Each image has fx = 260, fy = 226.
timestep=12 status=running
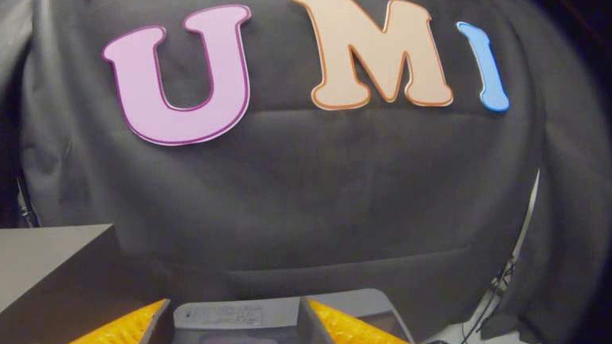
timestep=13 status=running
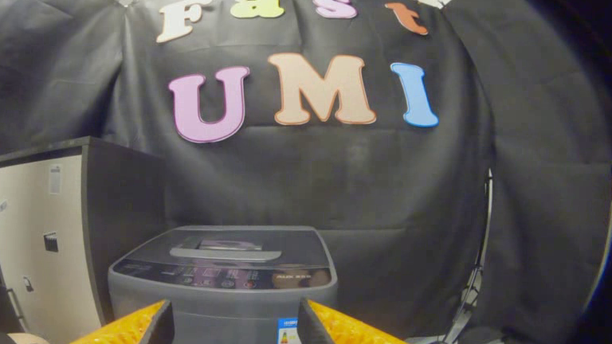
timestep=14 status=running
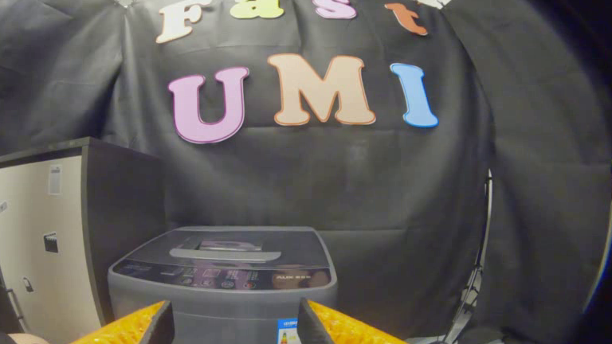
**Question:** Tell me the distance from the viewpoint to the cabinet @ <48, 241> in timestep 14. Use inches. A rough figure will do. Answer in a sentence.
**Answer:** The cabinet @ <48, 241> in timestep 14 lies at roughly 9 inches from the camera.

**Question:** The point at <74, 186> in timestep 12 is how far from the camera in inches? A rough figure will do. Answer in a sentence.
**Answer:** The z-distance from the camera to the point at <74, 186> in timestep 12 is 15 inches.

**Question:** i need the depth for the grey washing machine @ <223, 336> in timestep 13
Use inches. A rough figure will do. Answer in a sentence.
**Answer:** Measured from the camera, the grey washing machine @ <223, 336> in timestep 13 is 9 inches away.

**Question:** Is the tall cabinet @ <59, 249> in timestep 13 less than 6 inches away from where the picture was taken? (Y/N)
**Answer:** N

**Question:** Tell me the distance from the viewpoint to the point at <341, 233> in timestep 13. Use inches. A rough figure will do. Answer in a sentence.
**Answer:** The depth of the point at <341, 233> in timestep 13 is 28 inches.

